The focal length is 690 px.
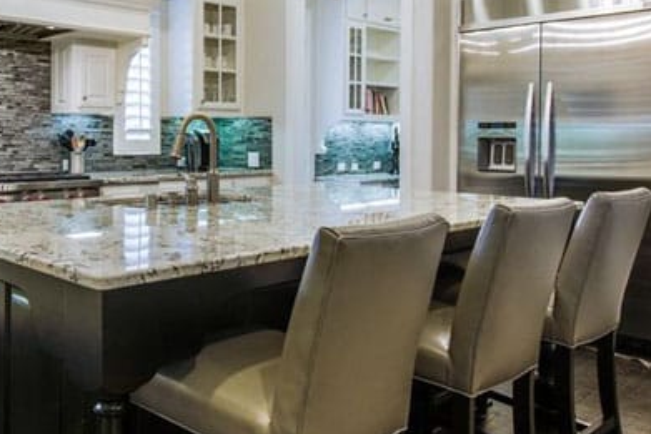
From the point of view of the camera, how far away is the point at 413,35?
184 inches

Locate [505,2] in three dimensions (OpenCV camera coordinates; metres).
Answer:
(1.08, -1.35, 4.48)

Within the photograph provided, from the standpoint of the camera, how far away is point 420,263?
1588mm

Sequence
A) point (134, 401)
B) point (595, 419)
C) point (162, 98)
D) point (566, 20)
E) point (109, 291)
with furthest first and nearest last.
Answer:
1. point (162, 98)
2. point (566, 20)
3. point (595, 419)
4. point (134, 401)
5. point (109, 291)

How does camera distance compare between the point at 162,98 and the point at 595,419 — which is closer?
the point at 595,419

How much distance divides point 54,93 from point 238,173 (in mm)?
1574

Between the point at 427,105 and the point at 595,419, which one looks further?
the point at 427,105

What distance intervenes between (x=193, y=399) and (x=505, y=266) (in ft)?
2.90

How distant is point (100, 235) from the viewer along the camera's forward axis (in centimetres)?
178

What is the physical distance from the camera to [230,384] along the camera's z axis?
5.15ft

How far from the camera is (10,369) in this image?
1954 millimetres

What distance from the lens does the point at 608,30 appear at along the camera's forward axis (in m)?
4.16

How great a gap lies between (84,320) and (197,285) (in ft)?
0.88

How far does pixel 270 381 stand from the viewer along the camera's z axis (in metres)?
1.59

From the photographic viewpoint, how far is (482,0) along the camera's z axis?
4569 mm

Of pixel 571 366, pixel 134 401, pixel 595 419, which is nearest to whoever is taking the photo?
pixel 134 401

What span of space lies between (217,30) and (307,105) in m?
0.94

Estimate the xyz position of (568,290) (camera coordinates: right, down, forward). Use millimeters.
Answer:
(749, 220, 2474)

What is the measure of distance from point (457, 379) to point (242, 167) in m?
4.00

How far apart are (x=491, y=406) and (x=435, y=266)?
6.20ft

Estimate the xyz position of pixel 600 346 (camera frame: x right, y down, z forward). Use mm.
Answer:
(936, 442, 2784)

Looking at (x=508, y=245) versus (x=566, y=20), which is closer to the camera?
(x=508, y=245)

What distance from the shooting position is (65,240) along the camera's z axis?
167 centimetres
